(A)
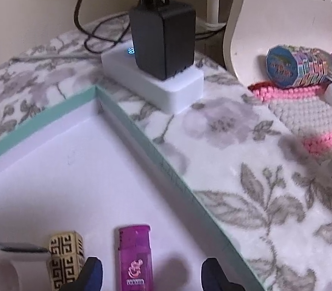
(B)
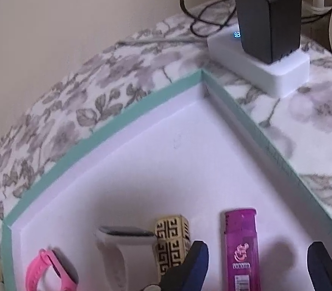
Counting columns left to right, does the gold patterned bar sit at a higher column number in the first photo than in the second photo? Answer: no
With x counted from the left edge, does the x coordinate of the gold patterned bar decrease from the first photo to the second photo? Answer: no
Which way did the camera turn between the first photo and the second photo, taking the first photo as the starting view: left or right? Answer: left
